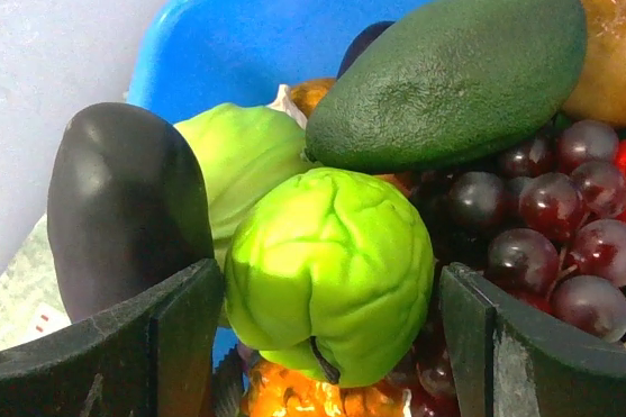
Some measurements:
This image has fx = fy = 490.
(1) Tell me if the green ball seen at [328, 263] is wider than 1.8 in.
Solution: Yes
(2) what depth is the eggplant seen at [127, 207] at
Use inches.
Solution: Approximately 5 in
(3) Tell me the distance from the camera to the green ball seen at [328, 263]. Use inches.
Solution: Approximately 5 in
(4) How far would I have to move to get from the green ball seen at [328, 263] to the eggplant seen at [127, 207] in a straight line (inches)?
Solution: Approximately 2 in
